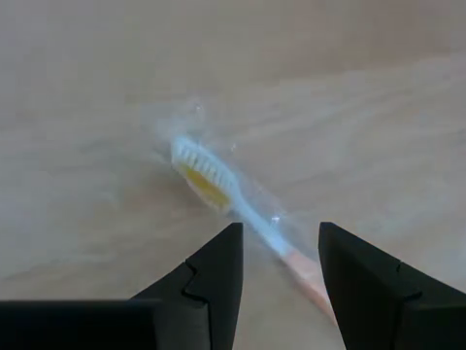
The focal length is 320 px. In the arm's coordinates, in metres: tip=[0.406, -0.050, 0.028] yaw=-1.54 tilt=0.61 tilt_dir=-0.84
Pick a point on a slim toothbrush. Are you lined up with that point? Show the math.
Slim toothbrush: at (211, 178)
Spot straight below the gripper: (242, 224)
Offset right in the image ≈ -0.014 m
Offset up in the image ≈ 0.019 m
Image right, in the arm's axes = (cos(yaw), sin(yaw)) = (cos(-1.54), sin(-1.54)) = (0.031, -1.000)
Image up, in the arm's axes = (-sin(yaw), cos(yaw)) = (1.000, 0.031)
Move = offset right × image right + offset up × image up = -0.014 × (0.031, -1.000) + 0.019 × (1.000, 0.031) = (0.019, 0.015) m
New position = tip + move = (0.406, -0.050) + (0.019, 0.015) = (0.425, -0.035) m
Length of the move = √(0.019² + 0.015²) = 0.024 m
Lined up (within 0.02 m)? 0.024 ≥ 0.02, so no
